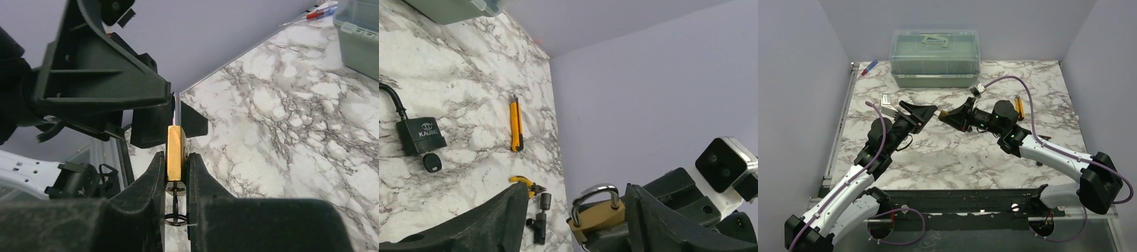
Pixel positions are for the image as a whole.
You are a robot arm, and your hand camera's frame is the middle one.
width of the key @ 432,162?

~2.3 centimeters

What's the 3D distance the black padlock @ 420,136 to the desk @ 460,82?

~17.2 centimeters

Given the desk @ 460,82 and the key @ 432,162, return the one closer to the camera.

the key

